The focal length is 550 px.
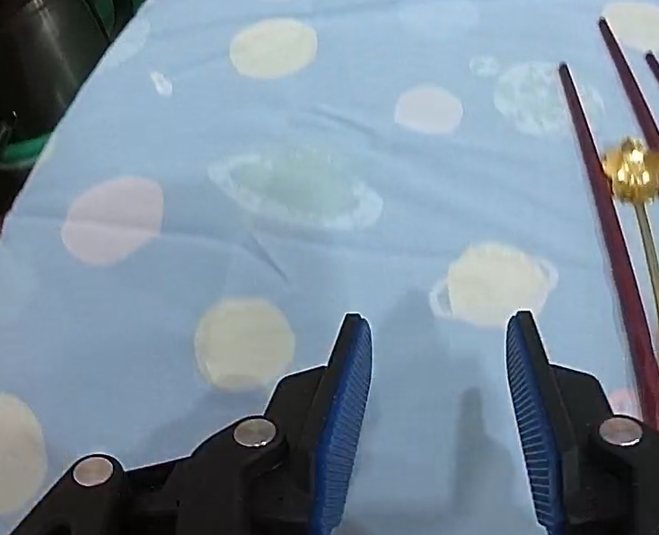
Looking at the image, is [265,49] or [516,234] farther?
[265,49]

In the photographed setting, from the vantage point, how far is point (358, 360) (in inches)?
4.43

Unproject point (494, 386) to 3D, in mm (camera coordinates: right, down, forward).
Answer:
(51, 39, 168)

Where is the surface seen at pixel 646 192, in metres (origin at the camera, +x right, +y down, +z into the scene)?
(0.124, -0.027, 0.190)

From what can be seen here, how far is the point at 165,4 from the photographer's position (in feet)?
0.98

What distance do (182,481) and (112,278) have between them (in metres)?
0.15

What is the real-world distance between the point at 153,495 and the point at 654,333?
0.16m

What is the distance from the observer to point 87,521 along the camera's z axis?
6.6 cm

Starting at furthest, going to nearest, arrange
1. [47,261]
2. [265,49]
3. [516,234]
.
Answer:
1. [265,49]
2. [47,261]
3. [516,234]

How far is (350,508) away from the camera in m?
0.16

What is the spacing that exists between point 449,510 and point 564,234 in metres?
0.11

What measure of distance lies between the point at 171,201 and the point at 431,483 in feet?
0.48

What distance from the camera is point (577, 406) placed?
0.275 ft

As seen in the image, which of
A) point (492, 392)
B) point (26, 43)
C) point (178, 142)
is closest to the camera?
point (492, 392)

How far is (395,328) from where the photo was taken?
18.3 cm

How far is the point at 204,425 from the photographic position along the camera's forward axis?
173 millimetres

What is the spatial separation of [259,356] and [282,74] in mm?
139

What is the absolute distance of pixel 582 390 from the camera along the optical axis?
8.8 cm

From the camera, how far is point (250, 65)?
0.26m

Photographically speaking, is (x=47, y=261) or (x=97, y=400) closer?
(x=97, y=400)

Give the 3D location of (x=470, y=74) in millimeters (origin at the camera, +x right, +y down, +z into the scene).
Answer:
(64, -89, 238)

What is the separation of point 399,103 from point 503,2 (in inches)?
3.95

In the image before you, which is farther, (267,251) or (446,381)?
(267,251)
